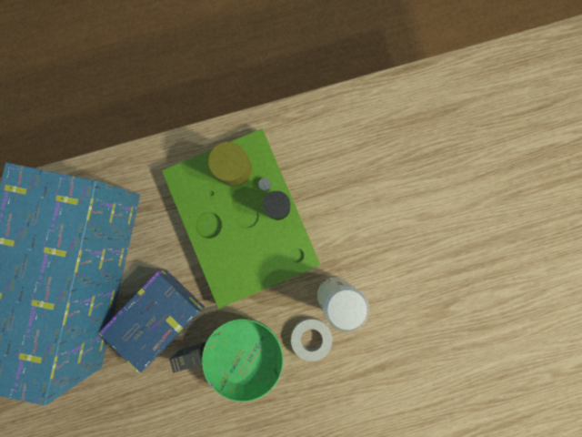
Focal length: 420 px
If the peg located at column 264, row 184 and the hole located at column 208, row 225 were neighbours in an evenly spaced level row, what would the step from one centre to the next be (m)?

about 0.098 meters

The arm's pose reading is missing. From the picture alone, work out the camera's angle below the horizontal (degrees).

about 87 deg

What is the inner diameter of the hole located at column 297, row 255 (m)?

about 0.021 meters

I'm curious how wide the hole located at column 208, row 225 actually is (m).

about 0.037 meters

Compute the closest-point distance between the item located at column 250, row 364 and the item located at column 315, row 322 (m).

about 0.016 meters

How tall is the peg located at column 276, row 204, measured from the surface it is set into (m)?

about 0.057 meters

